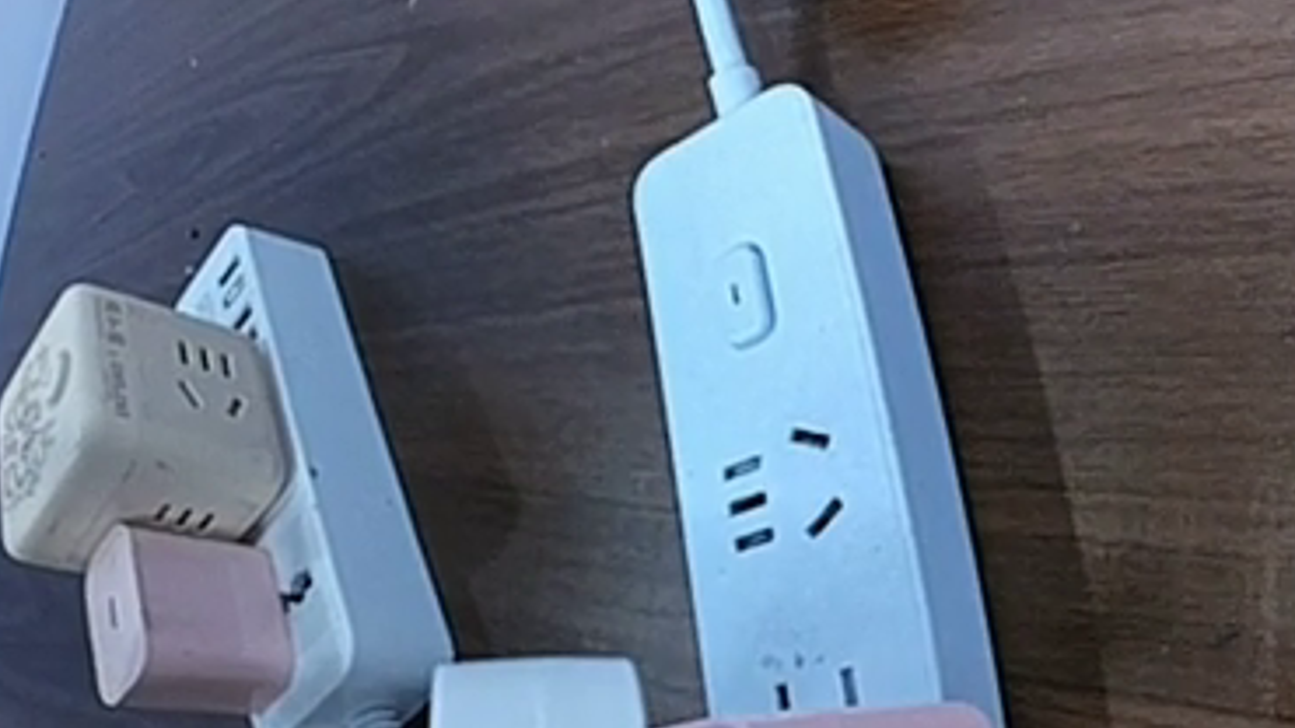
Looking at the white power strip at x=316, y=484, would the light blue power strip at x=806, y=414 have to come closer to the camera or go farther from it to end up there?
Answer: farther
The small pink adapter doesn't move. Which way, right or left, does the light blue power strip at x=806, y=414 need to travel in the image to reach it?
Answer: left
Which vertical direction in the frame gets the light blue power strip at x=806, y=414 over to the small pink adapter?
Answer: down
